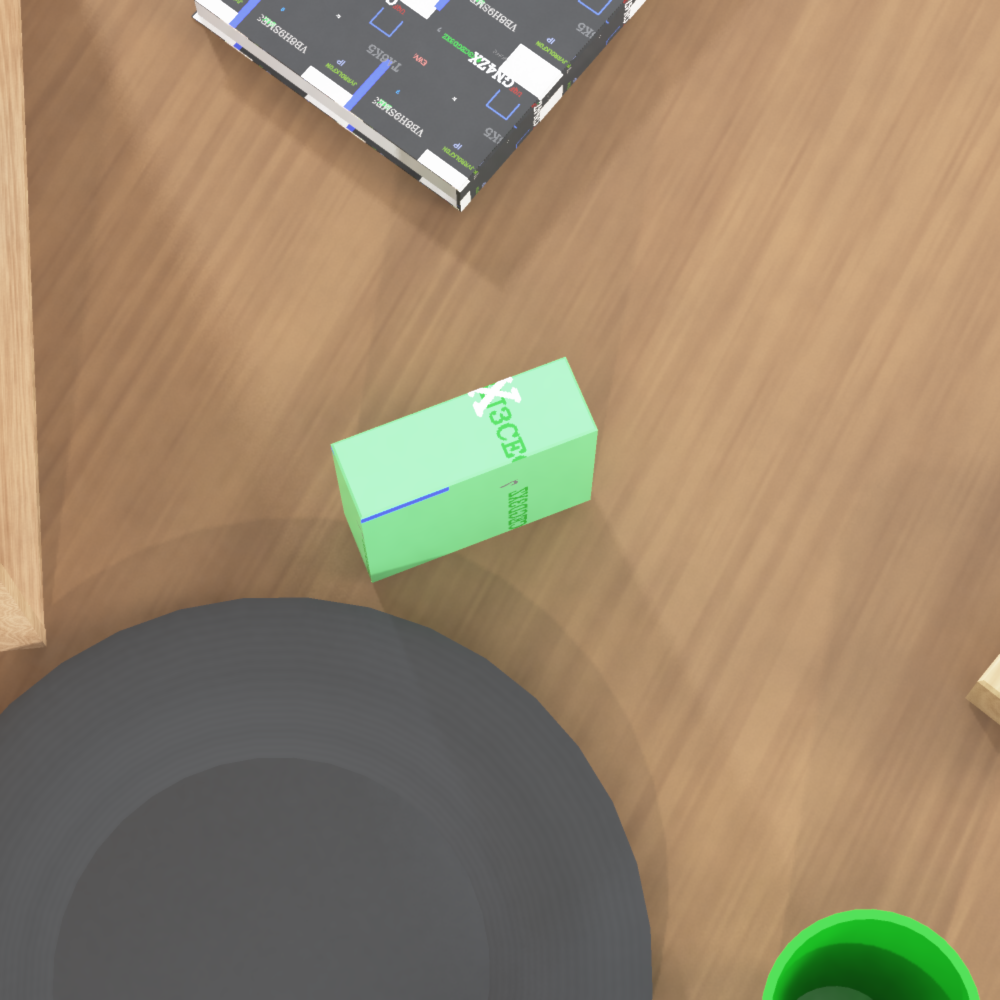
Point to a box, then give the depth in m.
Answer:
(467, 469), 0.800 m

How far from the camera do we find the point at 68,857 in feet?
2.718

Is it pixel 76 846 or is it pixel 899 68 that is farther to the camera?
pixel 899 68

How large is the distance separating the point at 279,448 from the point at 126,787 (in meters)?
0.135

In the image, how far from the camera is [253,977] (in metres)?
0.818

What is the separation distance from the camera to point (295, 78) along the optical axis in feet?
3.024

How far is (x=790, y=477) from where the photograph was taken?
0.878 meters

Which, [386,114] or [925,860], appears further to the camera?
[386,114]

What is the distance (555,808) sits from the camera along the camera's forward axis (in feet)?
2.709

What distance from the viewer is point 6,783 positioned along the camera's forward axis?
0.829m

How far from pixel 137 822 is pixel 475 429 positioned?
18.0cm

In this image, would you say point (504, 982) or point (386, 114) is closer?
point (504, 982)

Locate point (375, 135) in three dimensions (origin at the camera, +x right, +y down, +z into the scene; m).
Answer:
(-0.047, -0.137, 0.913)

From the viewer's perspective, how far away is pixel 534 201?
2.995 feet

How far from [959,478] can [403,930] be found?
10.13 inches

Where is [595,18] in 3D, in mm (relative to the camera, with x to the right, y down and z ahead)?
(36, -182, 917)

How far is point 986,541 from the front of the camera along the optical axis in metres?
0.870

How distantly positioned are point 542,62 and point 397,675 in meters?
0.241
